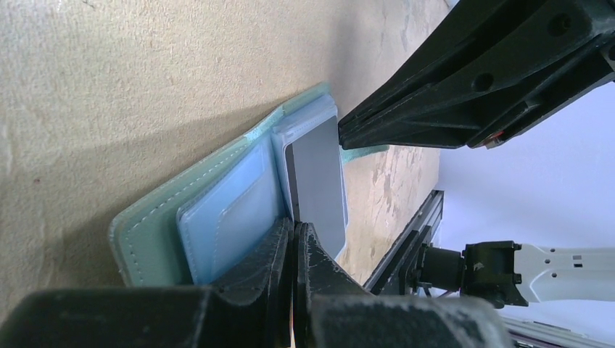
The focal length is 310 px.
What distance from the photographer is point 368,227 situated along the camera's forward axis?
306mm

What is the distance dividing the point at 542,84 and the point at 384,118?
0.074 meters

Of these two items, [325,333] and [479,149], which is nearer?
[325,333]

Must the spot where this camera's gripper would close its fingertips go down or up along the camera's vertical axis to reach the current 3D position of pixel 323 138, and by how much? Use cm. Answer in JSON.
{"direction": "up", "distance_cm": 4.3}

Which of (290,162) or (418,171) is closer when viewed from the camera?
(290,162)

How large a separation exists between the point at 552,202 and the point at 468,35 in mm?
676

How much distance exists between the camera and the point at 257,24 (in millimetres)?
141

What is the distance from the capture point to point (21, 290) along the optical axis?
76 mm

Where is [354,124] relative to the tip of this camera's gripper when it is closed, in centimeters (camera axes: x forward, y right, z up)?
(3.2, 3.2, 5.4)

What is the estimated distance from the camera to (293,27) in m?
0.165

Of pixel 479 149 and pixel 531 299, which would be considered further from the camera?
pixel 479 149

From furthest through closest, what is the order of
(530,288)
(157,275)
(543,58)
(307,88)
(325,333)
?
(530,288) → (307,88) → (543,58) → (157,275) → (325,333)

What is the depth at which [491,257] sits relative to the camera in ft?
1.458

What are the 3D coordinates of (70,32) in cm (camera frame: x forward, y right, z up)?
(8.0, -6.2, 3.7)

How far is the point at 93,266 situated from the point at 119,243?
1.1 centimetres

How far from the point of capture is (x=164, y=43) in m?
0.102

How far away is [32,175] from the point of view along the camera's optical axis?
2.98 inches

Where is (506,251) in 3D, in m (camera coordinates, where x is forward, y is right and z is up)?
(0.435, 0.274, -0.107)

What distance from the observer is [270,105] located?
0.507ft

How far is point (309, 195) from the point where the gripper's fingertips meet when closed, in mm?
17

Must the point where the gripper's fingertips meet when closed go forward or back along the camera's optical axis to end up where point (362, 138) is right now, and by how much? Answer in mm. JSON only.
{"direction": "forward", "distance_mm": 34}

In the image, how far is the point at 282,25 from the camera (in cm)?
15.7

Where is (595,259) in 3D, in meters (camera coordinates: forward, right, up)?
(0.366, 0.335, -0.100)

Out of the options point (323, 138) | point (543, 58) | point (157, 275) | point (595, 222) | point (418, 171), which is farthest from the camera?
point (595, 222)

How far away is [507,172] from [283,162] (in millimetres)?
702

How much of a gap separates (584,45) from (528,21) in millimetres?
23

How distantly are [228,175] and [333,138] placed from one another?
76 mm
